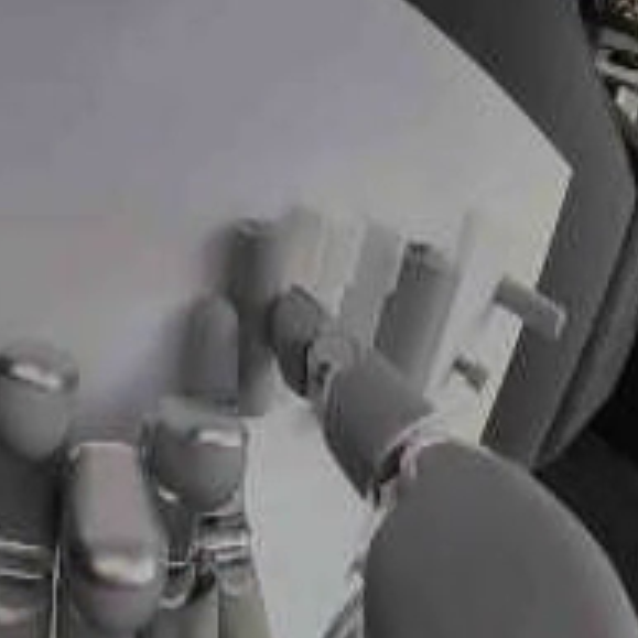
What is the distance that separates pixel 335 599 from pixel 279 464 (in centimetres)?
14.6

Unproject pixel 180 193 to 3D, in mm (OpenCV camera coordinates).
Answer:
(-36, -28, 115)

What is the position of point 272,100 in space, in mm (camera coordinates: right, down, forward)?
(-12, -51, 125)

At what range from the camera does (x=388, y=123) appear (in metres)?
0.161

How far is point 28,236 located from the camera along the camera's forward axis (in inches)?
3.52

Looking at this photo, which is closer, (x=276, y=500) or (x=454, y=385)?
(x=276, y=500)

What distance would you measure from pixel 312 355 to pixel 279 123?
5.7cm

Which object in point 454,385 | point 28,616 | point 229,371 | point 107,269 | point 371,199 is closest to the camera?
point 28,616

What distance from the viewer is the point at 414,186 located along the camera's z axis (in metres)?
0.184

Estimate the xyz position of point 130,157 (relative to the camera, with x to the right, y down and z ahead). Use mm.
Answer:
(-45, -33, 102)

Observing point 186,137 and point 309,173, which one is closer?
point 186,137

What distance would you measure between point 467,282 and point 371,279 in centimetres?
8.7

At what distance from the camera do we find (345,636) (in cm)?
28.6

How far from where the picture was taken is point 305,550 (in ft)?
0.719

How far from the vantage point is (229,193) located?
126mm

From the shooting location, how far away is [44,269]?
0.094 m

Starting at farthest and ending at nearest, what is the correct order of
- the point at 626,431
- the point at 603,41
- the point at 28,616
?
the point at 626,431 > the point at 603,41 > the point at 28,616

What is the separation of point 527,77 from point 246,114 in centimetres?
18.9

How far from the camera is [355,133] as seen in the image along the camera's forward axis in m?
0.152

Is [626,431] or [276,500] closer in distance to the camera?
[276,500]

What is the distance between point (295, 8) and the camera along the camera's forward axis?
0.394 ft

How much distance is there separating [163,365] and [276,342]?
0.112 ft

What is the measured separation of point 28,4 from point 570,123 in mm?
338
